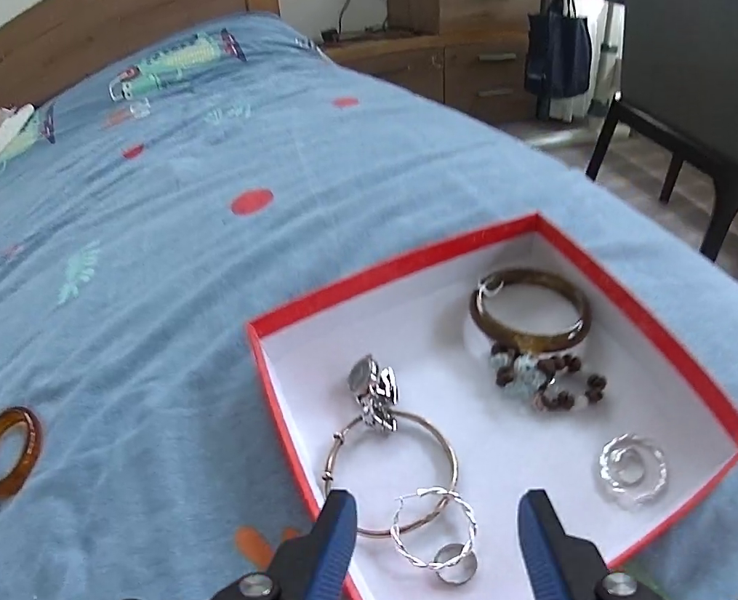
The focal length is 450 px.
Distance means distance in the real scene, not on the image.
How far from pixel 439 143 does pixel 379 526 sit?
414mm

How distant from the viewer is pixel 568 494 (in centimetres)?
19.0

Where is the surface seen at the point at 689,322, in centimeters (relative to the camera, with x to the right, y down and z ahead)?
(22.2, 0.7, 25.5)

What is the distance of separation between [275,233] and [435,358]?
19.0 cm

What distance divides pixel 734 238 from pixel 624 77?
746 mm

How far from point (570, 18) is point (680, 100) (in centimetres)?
81.2

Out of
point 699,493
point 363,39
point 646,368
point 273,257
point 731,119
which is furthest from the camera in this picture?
point 363,39

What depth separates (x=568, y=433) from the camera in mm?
213

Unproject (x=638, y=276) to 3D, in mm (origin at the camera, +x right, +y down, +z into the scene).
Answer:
(200, -26, 293)

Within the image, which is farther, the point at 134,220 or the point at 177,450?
the point at 134,220

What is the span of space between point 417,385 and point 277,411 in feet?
0.272

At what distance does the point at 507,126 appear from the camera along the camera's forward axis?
5.616ft

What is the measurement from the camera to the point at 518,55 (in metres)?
1.545

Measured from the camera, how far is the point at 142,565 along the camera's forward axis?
183 millimetres

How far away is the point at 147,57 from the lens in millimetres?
1058

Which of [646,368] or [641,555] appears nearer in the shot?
[641,555]

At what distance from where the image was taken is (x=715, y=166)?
2.174 ft

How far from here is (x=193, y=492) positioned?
21.3cm

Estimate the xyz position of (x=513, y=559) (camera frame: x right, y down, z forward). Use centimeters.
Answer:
(6.5, 11.9, 17.3)

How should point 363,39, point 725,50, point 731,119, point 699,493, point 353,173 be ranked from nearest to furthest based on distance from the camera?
1. point 699,493
2. point 353,173
3. point 725,50
4. point 731,119
5. point 363,39

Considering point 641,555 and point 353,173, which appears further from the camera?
point 353,173

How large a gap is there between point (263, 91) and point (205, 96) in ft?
0.529

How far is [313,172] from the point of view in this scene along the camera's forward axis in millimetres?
462
